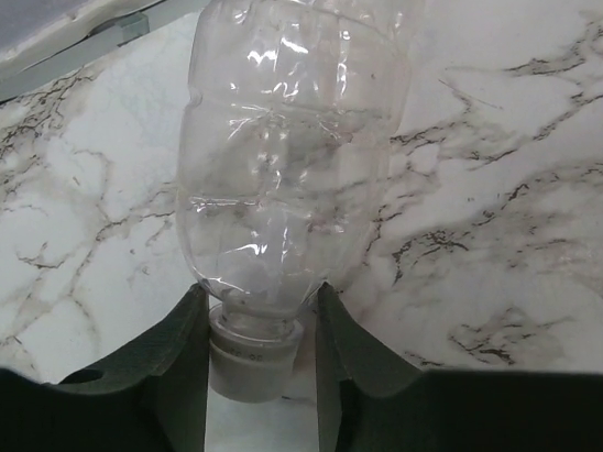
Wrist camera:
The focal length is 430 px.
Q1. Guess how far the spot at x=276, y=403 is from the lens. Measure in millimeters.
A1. The spot at x=276, y=403 sits 160 millimeters from the camera.

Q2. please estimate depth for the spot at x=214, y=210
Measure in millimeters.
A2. The spot at x=214, y=210 sits 137 millimeters from the camera.

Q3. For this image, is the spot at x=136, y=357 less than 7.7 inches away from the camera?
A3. yep

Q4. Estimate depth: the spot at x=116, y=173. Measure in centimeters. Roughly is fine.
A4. From where the picture was taken, the spot at x=116, y=173 is about 19 centimeters away.

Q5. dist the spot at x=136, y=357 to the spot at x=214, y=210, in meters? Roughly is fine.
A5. Going straight from the spot at x=136, y=357 to the spot at x=214, y=210 covers 0.06 meters.

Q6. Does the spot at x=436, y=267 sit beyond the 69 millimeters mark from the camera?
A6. yep

